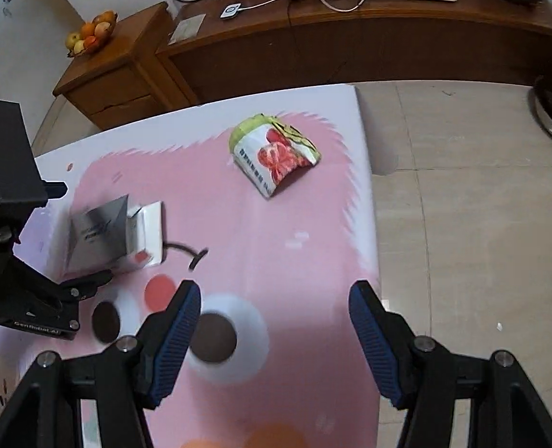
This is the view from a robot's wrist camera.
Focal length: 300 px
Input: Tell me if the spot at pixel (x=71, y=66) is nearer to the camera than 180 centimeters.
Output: Yes
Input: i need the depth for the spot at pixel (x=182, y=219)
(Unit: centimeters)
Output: 23.5
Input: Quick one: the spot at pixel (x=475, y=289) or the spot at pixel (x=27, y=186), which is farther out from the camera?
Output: spot at pixel (x=475, y=289)
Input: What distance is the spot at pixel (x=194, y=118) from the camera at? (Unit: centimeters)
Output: 27.6
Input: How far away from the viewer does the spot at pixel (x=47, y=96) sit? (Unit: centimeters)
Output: 165.1
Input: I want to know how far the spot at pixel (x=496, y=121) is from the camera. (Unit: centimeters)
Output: 83.8
